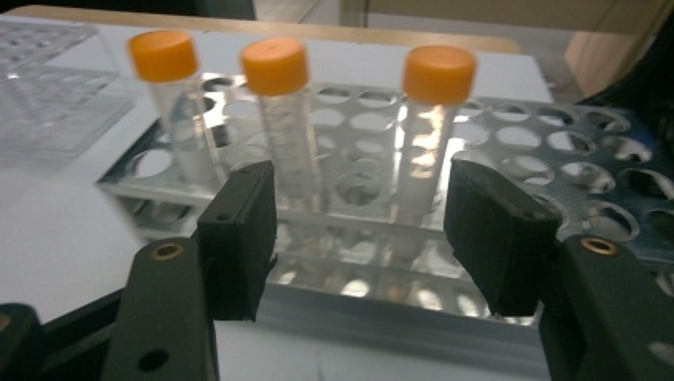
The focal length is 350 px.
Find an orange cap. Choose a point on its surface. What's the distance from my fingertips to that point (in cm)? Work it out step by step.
Where the fingertips would meet: pixel (363, 210), depth ≈ 11.2 cm
Orange cap: pixel (159, 48), depth ≈ 11.0 cm
Forward = object depth − fingertip depth = 11.0 − 11.2 = -0.2 cm
Right of the fingertips ≈ -6.5 cm
Down from the fingertips ≈ -5.2 cm
Distance = √(forward² + right² + down²) = √((-0.2)² + (-6.5)² + (-5.2)²) = 8.3 cm
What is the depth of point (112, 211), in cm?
23.2
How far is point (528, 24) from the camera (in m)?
1.354
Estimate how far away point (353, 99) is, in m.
0.187
